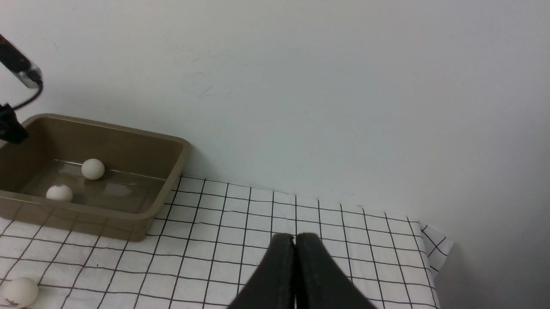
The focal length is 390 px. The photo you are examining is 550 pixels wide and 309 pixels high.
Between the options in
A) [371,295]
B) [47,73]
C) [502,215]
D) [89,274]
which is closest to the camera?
[89,274]

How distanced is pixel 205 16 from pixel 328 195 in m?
0.416

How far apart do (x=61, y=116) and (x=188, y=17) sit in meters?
0.333

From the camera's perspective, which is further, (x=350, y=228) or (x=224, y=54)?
(x=350, y=228)

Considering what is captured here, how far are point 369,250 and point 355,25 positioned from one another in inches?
15.76

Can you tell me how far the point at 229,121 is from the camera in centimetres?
72.4

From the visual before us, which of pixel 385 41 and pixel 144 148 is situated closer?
pixel 385 41

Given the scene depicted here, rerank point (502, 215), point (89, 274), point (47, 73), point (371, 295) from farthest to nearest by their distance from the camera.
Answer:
1. point (502, 215)
2. point (47, 73)
3. point (371, 295)
4. point (89, 274)

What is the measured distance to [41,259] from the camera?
0.597m

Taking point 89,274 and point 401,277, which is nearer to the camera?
point 89,274

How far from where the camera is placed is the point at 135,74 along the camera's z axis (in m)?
0.685

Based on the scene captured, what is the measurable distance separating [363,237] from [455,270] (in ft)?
1.009

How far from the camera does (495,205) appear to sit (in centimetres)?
78.2

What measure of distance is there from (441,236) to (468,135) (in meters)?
0.250

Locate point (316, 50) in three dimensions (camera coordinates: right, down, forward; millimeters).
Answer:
(52, -178, 626)

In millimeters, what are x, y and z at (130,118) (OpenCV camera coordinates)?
(-291, -81, 742)

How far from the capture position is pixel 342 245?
72.6 centimetres

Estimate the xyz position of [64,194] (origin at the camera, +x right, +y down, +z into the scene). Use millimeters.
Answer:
(-378, 57, 675)

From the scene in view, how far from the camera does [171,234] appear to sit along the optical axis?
26.75 inches

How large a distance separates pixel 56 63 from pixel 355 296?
75.9 cm

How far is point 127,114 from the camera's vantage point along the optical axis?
73.7cm

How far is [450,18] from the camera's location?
578 millimetres

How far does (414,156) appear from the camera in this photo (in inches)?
28.82
